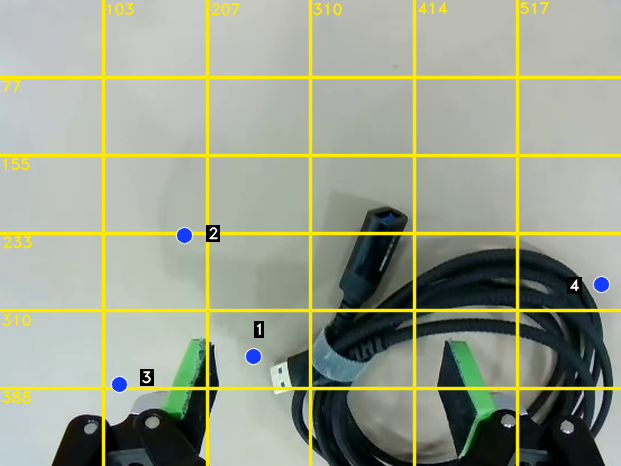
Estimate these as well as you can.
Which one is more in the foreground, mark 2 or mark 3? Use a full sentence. From the camera's viewpoint, the closer of mark 2 and mark 3 is mark 2.
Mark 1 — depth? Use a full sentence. Mark 1 has a depth from the camera of 6.5 in.
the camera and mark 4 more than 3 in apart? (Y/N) Y
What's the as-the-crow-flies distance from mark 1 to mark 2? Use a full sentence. Between mark 1 and mark 2, the distance is 2.3 in.
